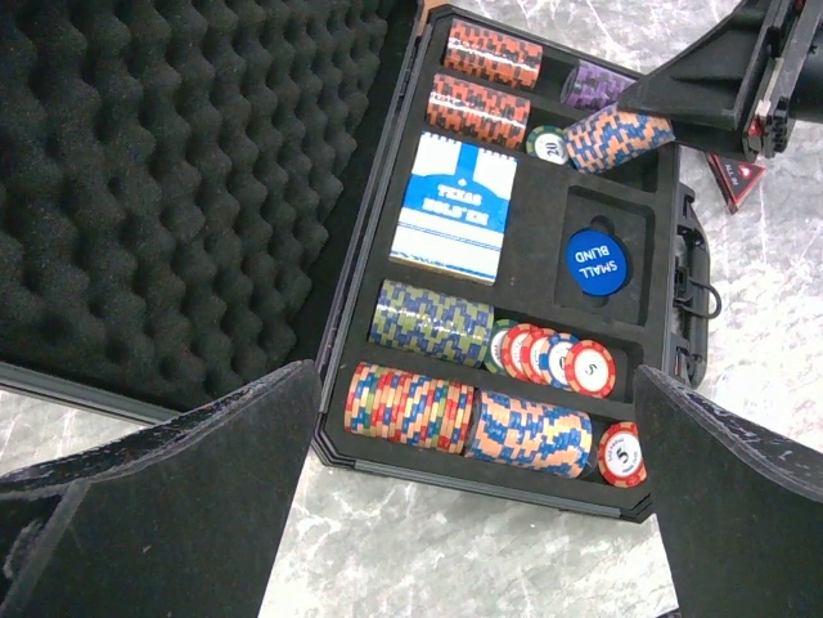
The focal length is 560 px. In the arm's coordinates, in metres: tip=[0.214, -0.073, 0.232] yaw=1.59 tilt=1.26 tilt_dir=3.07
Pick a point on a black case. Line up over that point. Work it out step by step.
Black case: pixel (34, 344)
Spot straight below the gripper: (401, 448)
Gap right in the image ~ -0.140 m
Gap up in the image ~ 0.019 m
Image right, in the arm's axes = (cos(yaw), sin(yaw)) = (cos(1.59), sin(1.59)) = (-0.019, 1.000)
Image up, in the arm's axes = (-sin(yaw), cos(yaw)) = (-1.000, -0.019)
Move = gap right * image right + gap up * image up = -0.140 * (-0.019, 1.000) + 0.019 * (-1.000, -0.019) = (-0.016, -0.140) m
Target = tip + move = (0.214, -0.073) + (-0.016, -0.140) = (0.198, -0.213) m
Distance to move = sqrt((-0.016)**2 + (-0.140)**2) = 0.141 m
Already lined up (within 0.02 m)? 0.141 >= 0.02, so no
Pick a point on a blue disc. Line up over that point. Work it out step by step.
Blue disc: pixel (594, 254)
Spot straight below the gripper: (401, 448)
Gap right in the image ~ 0.128 m
Gap up in the image ~ 0.142 m
Image right, in the arm's axes = (cos(yaw), sin(yaw)) = (cos(1.59), sin(1.59)) = (-0.019, 1.000)
Image up, in the arm's axes = (-sin(yaw), cos(yaw)) = (-1.000, -0.019)
Move = gap right * image right + gap up * image up = 0.128 * (-0.019, 1.000) + 0.142 * (-1.000, -0.019) = (-0.144, 0.125) m
Target = tip + move = (0.214, -0.073) + (-0.144, 0.125) = (0.070, 0.052) m
Distance to move = sqrt((-0.144)**2 + 0.125**2) = 0.191 m
Already lined up (within 0.02 m)? 0.191 >= 0.02, so no
